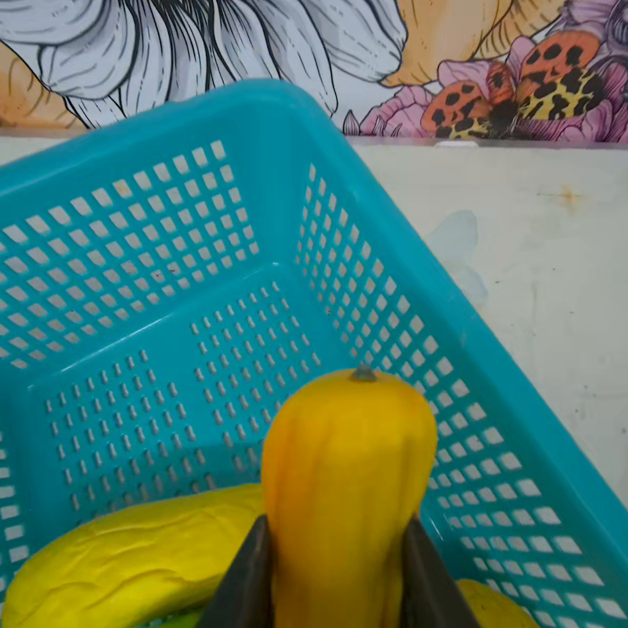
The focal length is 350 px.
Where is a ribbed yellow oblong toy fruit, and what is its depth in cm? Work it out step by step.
Pixel: (350, 443)
Edge pixels: (263, 497), (422, 497)
Apparent size = 422 - 263 = 159 px
Physical size ≈ 3.7 cm
Distance from the camera = focal length * physical size / apparent size = 350 * 3.7 / 159 = 8.1 cm
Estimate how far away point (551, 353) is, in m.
0.249
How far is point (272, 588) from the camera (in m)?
0.084
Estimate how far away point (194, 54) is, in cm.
28.0
